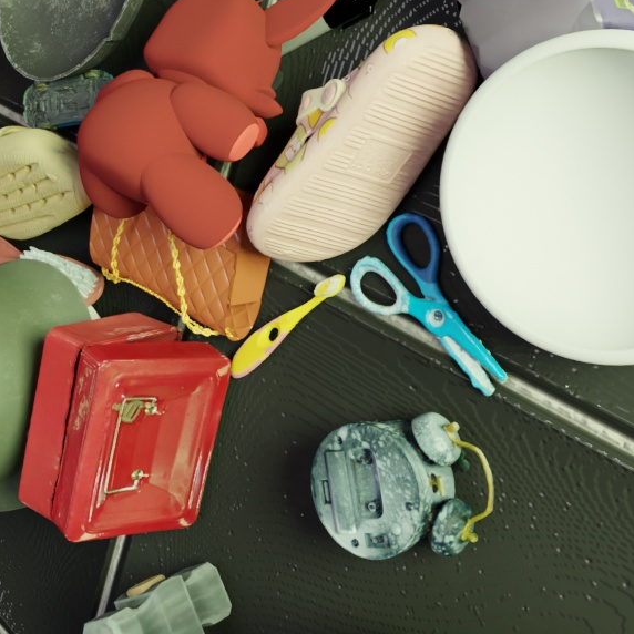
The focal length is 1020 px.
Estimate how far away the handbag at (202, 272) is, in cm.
82.4
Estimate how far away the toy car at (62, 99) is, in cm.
93.4
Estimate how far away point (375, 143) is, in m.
0.643
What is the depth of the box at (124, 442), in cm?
82.1
